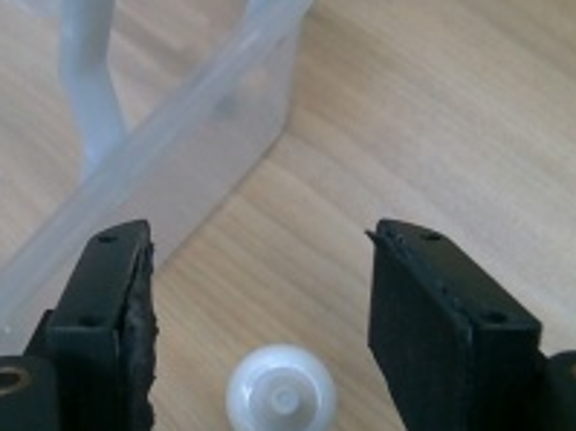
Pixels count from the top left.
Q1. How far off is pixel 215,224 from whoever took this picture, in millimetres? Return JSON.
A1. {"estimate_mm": 236}

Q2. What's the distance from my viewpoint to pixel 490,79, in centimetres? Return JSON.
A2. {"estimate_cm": 25.7}

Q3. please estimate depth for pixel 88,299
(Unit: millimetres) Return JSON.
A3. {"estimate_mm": 76}

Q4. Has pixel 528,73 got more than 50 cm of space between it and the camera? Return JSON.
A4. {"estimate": false}

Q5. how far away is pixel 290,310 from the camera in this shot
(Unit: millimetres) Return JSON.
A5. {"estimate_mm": 229}

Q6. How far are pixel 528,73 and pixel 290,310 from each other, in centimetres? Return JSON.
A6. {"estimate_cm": 13.2}

